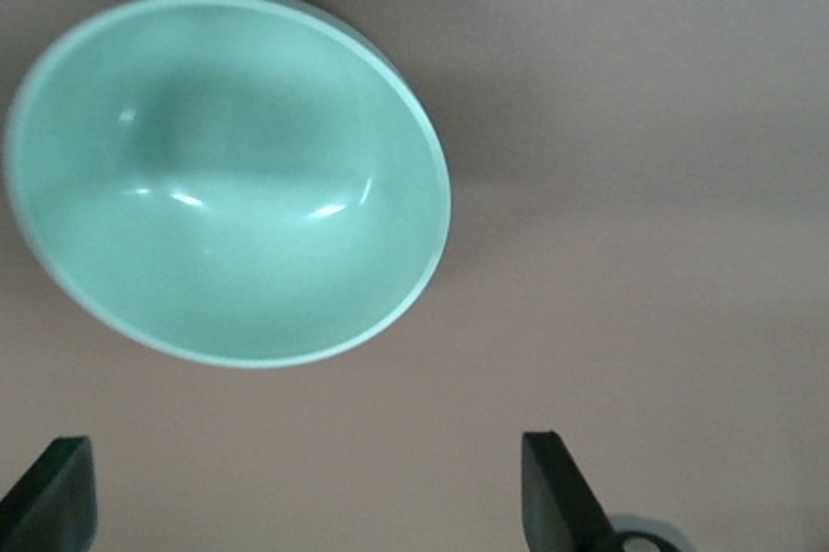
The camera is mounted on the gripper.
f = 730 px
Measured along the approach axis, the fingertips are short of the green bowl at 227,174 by 12.5 cm.
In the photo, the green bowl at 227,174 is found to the left of the gripper.
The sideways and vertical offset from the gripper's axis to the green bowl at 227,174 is 3.9 cm left and 4.7 cm up.
